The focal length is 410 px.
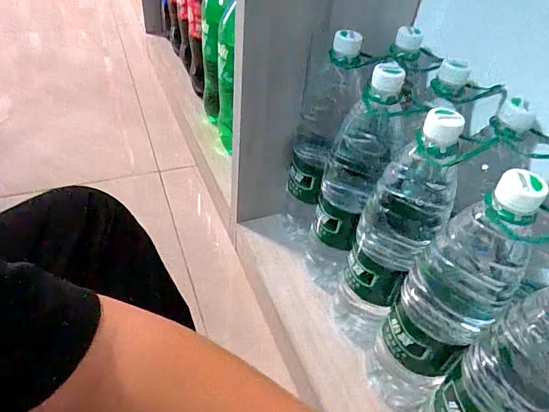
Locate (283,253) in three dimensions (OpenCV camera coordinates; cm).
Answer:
(1.5, 7.6, 66.3)

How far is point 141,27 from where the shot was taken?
1.309 m

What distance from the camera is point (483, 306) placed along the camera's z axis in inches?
15.73

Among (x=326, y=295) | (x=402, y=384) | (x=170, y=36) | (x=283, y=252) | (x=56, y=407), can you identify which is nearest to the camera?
(x=56, y=407)

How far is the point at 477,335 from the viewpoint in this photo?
39.2 cm

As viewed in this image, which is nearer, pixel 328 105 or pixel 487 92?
pixel 487 92

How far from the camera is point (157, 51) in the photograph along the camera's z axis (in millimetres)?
1280

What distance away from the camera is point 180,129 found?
96.8 centimetres

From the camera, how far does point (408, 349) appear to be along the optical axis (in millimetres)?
423

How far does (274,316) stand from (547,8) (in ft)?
1.635

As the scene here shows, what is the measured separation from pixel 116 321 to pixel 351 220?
0.332 meters

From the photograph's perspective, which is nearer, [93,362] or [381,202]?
[93,362]

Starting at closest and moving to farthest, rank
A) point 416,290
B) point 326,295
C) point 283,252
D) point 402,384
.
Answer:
1. point 416,290
2. point 402,384
3. point 326,295
4. point 283,252

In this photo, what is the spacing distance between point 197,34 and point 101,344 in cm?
82.1

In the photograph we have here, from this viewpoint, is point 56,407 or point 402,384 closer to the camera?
point 56,407

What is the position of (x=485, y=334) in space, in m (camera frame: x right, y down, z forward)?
(0.198, 0.120, 0.388)

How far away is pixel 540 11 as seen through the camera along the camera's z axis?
1.477 feet

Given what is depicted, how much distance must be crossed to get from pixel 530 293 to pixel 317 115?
1.111 feet

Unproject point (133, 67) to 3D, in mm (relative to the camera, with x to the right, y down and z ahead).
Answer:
(-463, -454, 1355)

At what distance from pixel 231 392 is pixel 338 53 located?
1.315ft

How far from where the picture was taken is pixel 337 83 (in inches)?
21.04

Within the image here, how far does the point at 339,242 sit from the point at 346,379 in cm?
17.4

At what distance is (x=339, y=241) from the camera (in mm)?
542
